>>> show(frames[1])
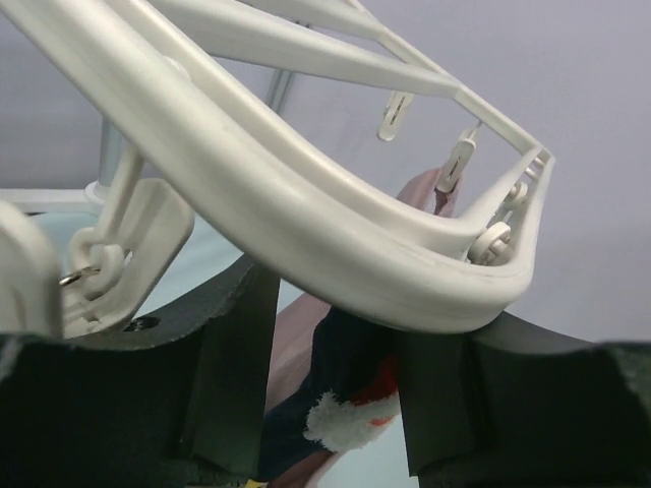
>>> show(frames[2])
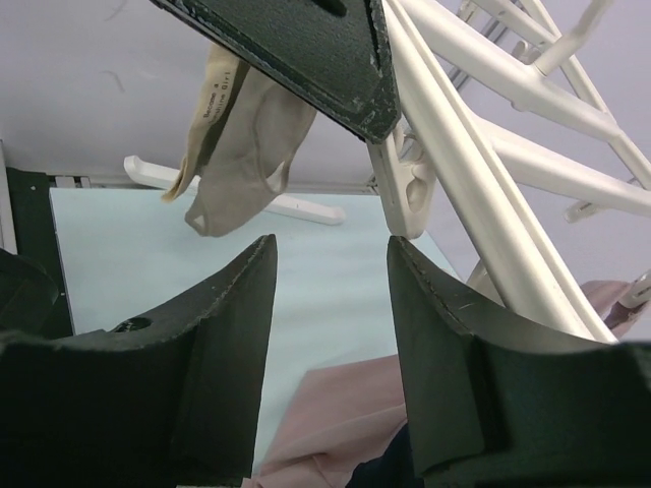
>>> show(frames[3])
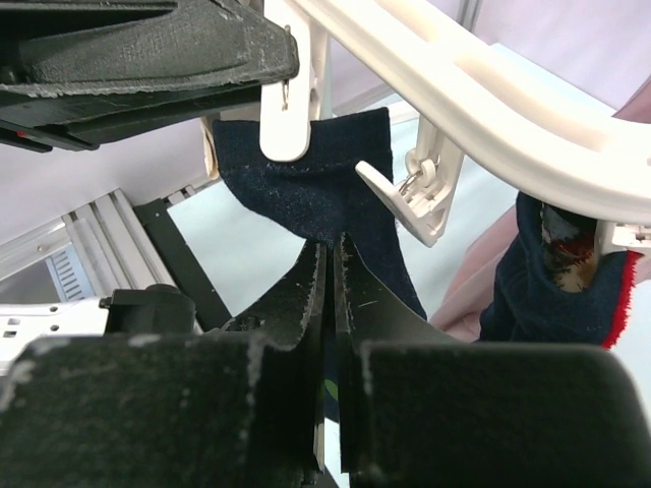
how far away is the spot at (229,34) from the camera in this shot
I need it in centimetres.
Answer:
12.1 cm
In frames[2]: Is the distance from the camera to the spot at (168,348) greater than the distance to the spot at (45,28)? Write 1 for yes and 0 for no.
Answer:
0
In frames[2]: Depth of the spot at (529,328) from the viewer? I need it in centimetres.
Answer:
8.2 cm
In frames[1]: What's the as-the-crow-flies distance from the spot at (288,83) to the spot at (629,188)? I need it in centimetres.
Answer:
63.4 cm
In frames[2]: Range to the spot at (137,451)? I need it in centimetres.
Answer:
6.4 cm
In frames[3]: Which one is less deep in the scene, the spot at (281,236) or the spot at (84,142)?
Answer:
The spot at (84,142)
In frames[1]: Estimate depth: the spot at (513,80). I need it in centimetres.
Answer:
62.2 cm
